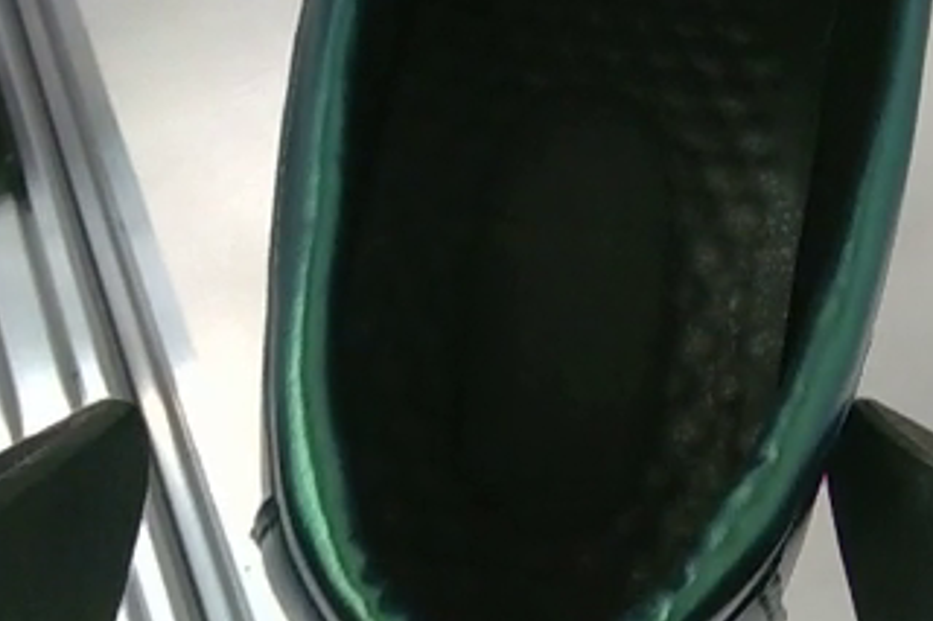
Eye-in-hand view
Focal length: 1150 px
By how much, and which way, is the green dress shoe at [613, 27] off to the side of the gripper? Measure in mm. Roughly is fine.
Answer: right by 20 mm
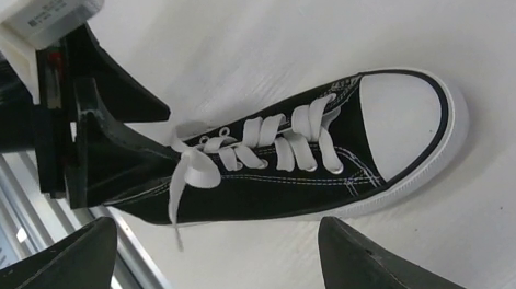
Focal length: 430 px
By how much, and which way, is the black-and-white sneaker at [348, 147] off to the side of the gripper?
A. right by 78 mm
B. left by 78 mm
Answer: A
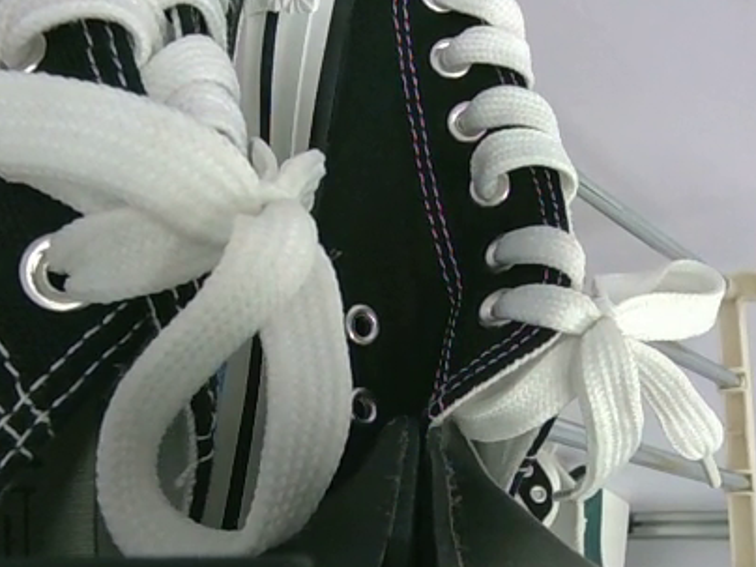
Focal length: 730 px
By how much, and which way, is the black-and-white sneaker at [382, 58] off to the side of the gripper? Measure in mm. Roughly is fine.
Answer: left by 9 mm
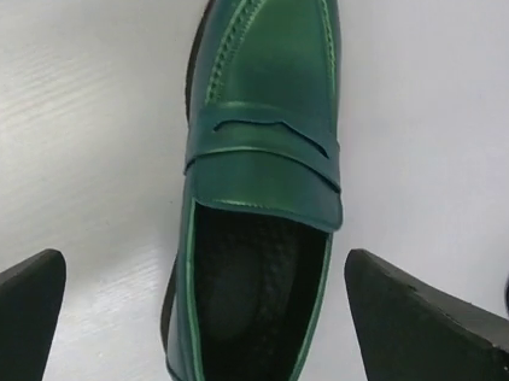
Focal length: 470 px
By how much, and which way, is the green dress shoe at [262, 201] off to the side of the gripper?
A. left by 26 mm
B. right by 26 mm
Answer: B
